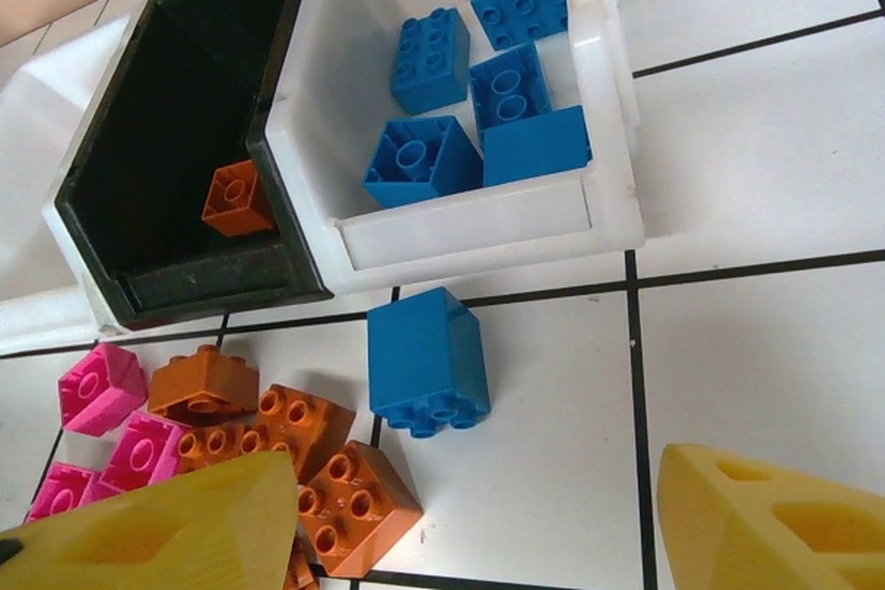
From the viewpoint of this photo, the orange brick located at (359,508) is 18.9 cm away.
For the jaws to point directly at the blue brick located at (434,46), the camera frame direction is up.
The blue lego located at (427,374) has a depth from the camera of 18.9 cm.
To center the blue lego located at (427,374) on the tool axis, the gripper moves 1.3 cm to the left and 4.3 cm down.
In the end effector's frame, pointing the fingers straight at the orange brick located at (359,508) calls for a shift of 3.6 cm to the left and 8.3 cm down.
